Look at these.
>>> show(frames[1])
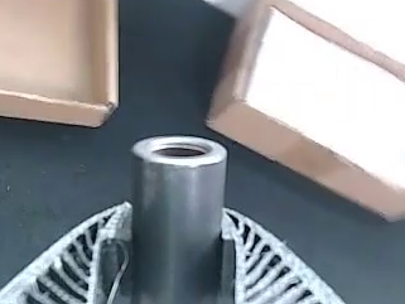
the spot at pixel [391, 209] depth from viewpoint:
0.472 meters
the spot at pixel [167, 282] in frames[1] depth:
0.122 meters
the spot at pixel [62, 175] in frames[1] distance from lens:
0.379 meters
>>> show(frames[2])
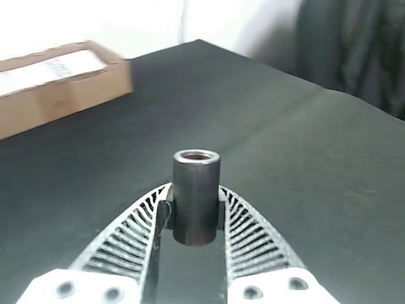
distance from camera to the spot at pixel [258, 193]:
0.283 meters
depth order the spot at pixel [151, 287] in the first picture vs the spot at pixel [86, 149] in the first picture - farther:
the spot at pixel [86, 149] in the first picture
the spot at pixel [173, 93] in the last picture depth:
0.437 meters
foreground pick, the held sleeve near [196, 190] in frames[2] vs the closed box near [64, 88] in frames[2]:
the held sleeve
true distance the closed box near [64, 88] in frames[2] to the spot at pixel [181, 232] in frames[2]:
0.311 meters
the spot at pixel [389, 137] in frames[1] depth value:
0.471 meters
